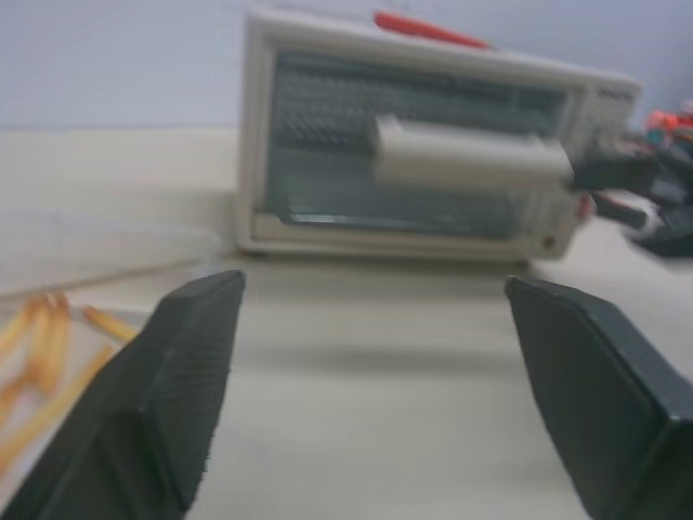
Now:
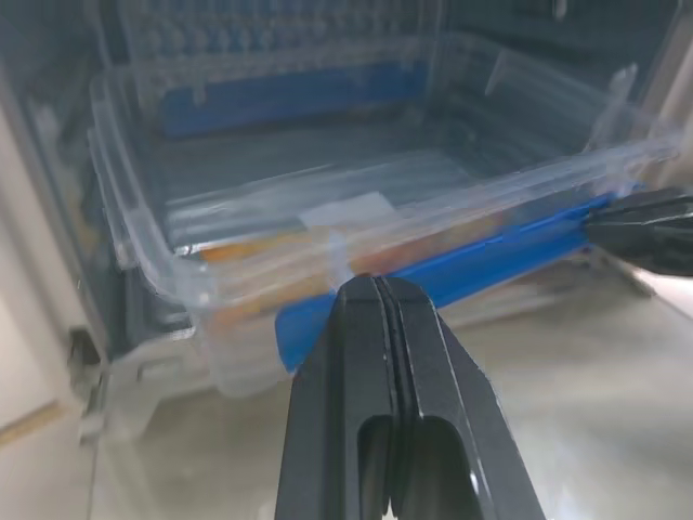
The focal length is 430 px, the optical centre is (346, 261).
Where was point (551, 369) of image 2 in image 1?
[500, 302]
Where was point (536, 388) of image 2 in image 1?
[489, 308]
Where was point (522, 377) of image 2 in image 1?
[483, 302]
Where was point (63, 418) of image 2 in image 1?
[250, 271]
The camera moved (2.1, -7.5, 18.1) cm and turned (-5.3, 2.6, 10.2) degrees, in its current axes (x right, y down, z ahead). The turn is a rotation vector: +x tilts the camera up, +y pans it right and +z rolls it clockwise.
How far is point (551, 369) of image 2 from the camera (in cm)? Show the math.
Same point in image 1: (500, 302)
Lens distortion: small
With the camera's turn undone = (500, 302) rotated by (5.3, -2.6, -10.2) degrees = (479, 236)
Disparity in y = 236 - 369 = -133 px
Pixels from centre = 236 - 261 = -25 px
Depth = (focal length · move down - pixels from centre · move ahead) / disparity = (430 · (-7.5) - (-25) · 18.1) / (-133) = (-3225 - (-452.5)) / (-133) = -2772.5 / (-133) = 20.8 cm
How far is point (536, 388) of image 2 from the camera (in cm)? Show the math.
Same point in image 1: (489, 308)
Lens distortion: small
With the camera's turn undone = (489, 308) rotated by (5.3, -2.6, -10.2) degrees = (470, 244)
Disparity in y = 244 - 388 = -144 px
Pixels from centre = 244 - 261 = -17 px
Depth = (focal length · move down - pixels from centre · move ahead) / disparity = (430 · (-7.5) - (-17) · 18.1) / (-144) = (-3225 - (-307.7)) / (-144) = -2917.3 / (-144) = 20.3 cm
